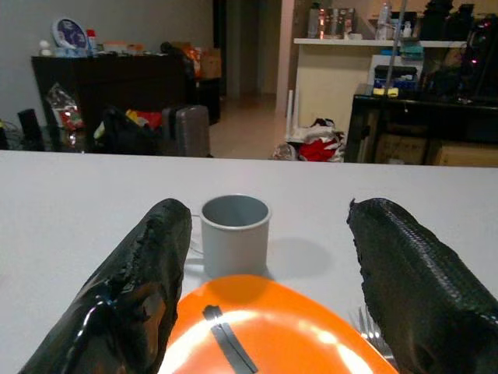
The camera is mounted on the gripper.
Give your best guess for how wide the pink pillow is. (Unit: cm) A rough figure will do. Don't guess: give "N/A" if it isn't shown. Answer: N/A
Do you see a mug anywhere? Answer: Yes
